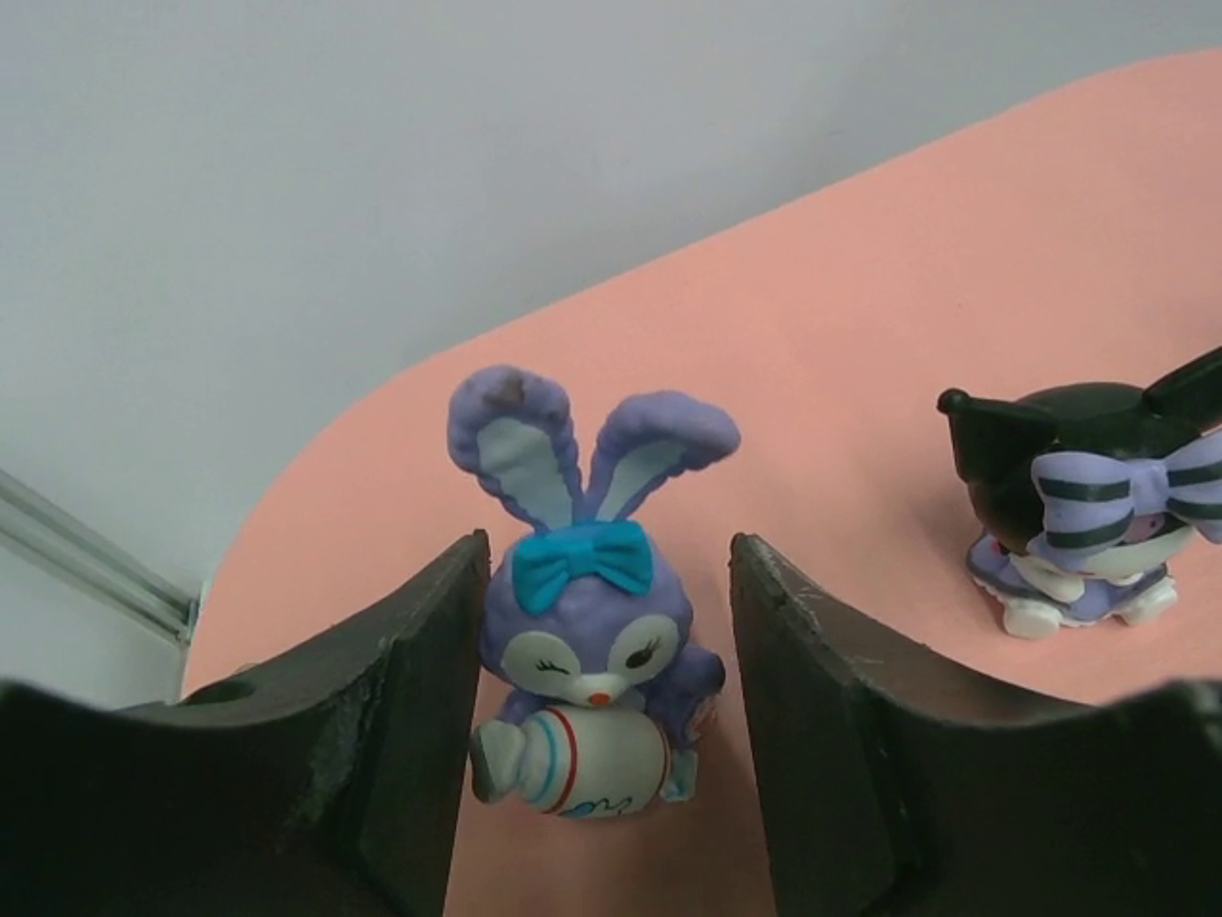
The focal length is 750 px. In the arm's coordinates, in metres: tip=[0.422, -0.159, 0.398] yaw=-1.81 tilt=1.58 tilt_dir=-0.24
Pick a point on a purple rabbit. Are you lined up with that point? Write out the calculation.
Purple rabbit: pixel (587, 610)
Spot straight below the gripper: (637, 615)
Gap right in the image ≈ 0.005 m, after correcting for the viewing angle (in raw pixels, the point is left of the landing spot)
Gap up in the image ≈ -0.029 m
Image right, in the arm's axes = (cos(yaw), sin(yaw)) = (cos(-1.81), sin(-1.81)) = (-0.237, -0.972)
Image up, in the arm's axes = (-sin(yaw), cos(yaw)) = (0.972, -0.237)
Move = gap right × image right + gap up × image up = 0.005 × (-0.237, -0.972) + (-0.029) × (0.972, -0.237) = (-0.029, 0.002) m
Goal = tip + move = (0.422, -0.159) + (-0.029, 0.002) = (0.393, -0.157) m
Length of the move = √((-0.029)² + 0.002²) = 0.029 m
Lined up (within 0.02 m)? 0.029 ≥ 0.02, so no
